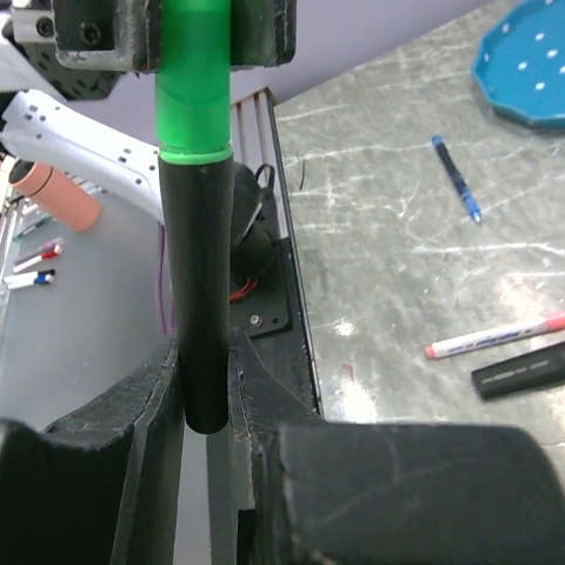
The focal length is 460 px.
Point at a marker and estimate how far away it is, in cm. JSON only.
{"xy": [557, 364], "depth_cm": 34.2}
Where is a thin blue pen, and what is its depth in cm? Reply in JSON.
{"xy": [457, 177], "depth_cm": 46.7}
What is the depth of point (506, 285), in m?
0.400
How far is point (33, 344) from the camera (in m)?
0.694
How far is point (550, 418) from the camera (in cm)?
34.2
